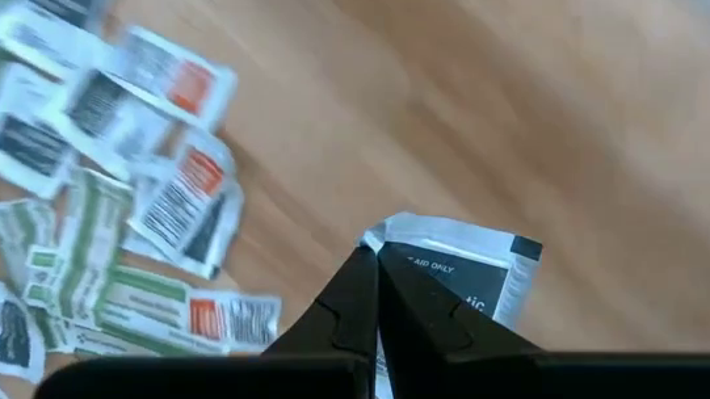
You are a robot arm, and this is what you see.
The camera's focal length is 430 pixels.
* **nearer of the held packet located at 462,272 and the surface at 55,231:** the held packet located at 462,272
* **distance between the surface at 55,231 and the surface at 540,337:** 240 millimetres
* **the held packet located at 462,272 / the surface at 613,57 distance:** 124 millimetres
